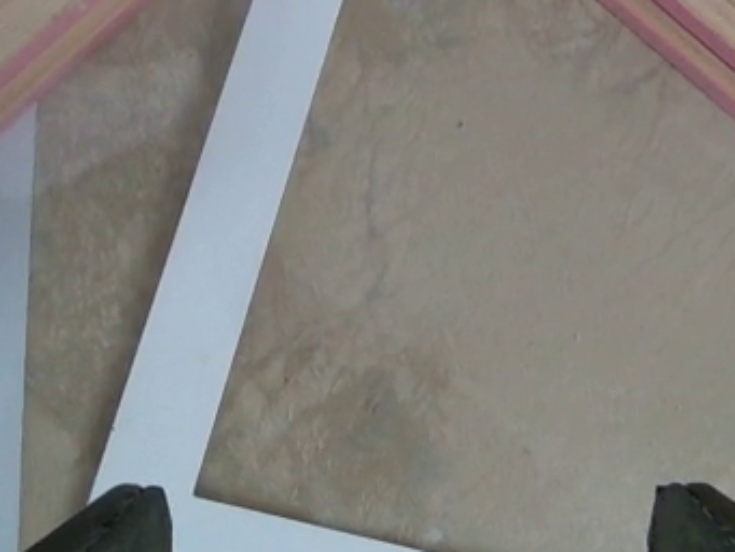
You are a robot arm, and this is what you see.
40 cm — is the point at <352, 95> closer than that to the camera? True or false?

true

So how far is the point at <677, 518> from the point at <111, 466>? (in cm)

17.2

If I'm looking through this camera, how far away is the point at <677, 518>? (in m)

0.094

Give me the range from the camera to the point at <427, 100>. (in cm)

26.9

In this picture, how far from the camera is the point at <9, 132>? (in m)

0.243

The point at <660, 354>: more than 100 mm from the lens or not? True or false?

true

